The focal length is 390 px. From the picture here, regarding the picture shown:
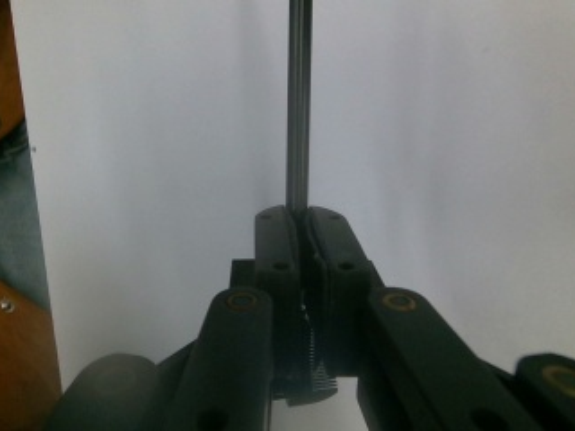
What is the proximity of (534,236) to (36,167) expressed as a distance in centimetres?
23.4

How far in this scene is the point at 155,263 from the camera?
18.3cm

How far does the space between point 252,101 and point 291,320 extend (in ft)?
0.429

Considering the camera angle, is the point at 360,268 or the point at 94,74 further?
the point at 94,74

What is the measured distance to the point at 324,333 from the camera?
78mm

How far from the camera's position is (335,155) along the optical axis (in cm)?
17.9

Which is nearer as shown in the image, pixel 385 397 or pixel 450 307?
pixel 385 397

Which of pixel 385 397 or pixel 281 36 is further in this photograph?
pixel 281 36

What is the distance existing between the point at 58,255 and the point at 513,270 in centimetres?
21.1

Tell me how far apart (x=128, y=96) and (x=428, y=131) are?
0.141 meters

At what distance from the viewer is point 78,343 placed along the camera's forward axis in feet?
0.604

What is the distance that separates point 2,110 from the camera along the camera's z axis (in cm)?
24.7

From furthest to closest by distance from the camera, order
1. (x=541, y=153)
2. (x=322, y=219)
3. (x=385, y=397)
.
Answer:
(x=541, y=153)
(x=322, y=219)
(x=385, y=397)

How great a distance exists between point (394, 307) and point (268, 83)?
0.460ft

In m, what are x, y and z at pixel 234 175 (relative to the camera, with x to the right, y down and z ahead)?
(-0.025, -0.019, 0.182)

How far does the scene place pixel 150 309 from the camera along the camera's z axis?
183 millimetres

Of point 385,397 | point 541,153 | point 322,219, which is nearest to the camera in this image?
point 385,397

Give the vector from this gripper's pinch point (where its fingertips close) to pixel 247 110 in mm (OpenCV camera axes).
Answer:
(-20, -55, 69)

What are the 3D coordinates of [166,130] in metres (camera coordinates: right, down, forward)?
(-0.058, -0.041, 0.183)

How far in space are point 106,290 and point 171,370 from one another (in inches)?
5.60

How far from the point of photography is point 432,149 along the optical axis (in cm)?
17.7

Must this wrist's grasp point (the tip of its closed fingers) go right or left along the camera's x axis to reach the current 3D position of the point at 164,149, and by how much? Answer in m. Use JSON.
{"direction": "left", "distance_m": 0.060}

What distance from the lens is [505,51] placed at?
0.176m

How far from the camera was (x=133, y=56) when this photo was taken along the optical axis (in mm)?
184

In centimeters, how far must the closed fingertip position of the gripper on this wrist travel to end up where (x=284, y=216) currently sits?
1.9

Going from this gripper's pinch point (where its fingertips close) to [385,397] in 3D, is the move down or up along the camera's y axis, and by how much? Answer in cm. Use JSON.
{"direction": "down", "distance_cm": 2.4}

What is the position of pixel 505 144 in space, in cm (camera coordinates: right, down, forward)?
(9.5, -3.1, 17.6)
